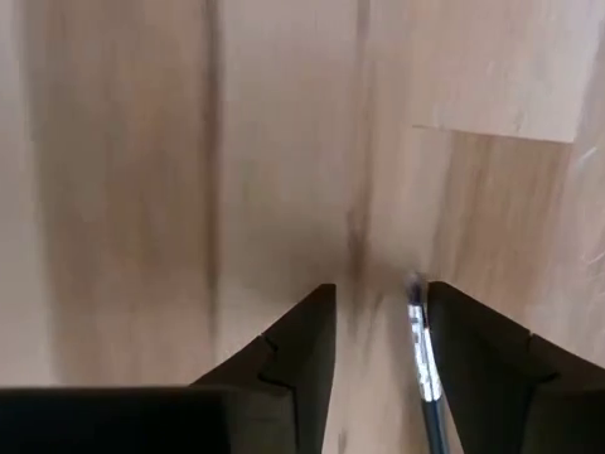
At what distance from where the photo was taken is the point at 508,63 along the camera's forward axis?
8.9 centimetres

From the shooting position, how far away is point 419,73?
91 mm

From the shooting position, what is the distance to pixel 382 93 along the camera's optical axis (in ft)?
0.303

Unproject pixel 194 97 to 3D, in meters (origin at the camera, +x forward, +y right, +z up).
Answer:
(0.095, -0.024, 0.029)

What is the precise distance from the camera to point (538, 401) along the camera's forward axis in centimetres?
5.2

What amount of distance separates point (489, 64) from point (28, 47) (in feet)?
0.334

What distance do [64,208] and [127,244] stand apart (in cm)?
1.6

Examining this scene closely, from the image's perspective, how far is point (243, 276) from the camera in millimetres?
105

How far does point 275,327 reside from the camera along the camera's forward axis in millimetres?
78

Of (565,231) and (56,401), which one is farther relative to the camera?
(565,231)

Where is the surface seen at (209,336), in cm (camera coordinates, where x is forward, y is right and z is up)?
(10.9, -2.4, -2.8)

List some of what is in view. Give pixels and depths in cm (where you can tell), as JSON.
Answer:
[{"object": "silver ferrule", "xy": [417, 339], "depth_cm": 10.6}, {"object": "thin brush", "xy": [429, 384]}]

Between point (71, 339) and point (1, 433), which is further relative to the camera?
point (71, 339)

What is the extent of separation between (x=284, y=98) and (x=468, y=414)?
77 mm

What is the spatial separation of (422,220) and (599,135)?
0.048 metres

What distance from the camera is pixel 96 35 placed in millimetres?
93

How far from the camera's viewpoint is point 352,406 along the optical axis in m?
0.113

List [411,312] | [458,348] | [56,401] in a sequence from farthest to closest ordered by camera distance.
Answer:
[411,312]
[458,348]
[56,401]
